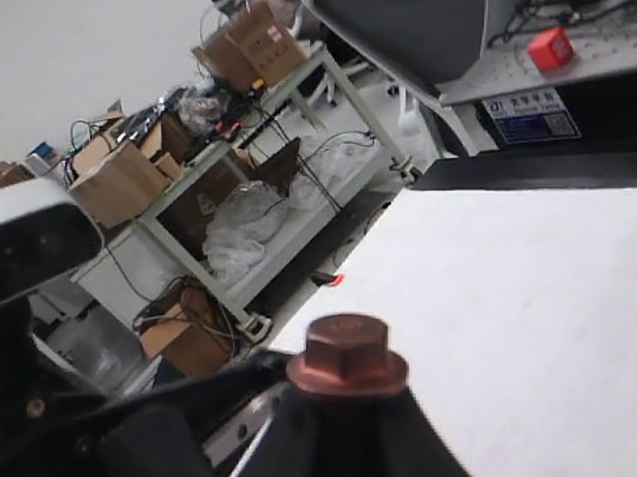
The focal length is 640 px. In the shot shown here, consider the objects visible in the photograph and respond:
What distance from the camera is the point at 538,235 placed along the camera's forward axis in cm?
58.6

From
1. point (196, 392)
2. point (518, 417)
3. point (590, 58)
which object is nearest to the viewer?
point (196, 392)

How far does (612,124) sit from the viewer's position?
0.661 metres

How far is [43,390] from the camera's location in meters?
0.223

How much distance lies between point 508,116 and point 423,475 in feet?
2.434

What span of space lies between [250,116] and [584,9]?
153.9 cm

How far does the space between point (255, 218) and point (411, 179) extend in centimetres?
58.9

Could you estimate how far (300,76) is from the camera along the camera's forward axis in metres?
2.149

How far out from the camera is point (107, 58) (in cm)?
343.5

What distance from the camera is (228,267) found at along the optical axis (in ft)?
7.401

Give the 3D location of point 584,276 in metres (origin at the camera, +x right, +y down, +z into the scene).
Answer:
(0.213, 0.030, 0.510)

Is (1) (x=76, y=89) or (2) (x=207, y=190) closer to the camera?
(2) (x=207, y=190)

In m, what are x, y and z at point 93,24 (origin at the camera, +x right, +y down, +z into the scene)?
(-1.153, -1.102, 3.385)

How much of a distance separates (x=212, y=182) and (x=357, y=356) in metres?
2.487

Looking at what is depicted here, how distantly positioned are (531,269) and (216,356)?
68.99 inches

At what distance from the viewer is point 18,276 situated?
0.211m

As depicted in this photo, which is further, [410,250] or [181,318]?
[181,318]

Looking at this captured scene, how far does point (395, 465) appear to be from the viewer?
0.081 meters

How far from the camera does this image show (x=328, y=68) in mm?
2164

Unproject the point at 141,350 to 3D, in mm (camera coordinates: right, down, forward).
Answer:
(-696, 444, 2581)

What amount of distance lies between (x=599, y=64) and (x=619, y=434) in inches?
15.39

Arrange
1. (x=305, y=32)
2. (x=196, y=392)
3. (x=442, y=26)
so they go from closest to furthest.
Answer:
(x=196, y=392)
(x=442, y=26)
(x=305, y=32)

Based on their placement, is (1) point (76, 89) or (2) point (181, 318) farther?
(1) point (76, 89)
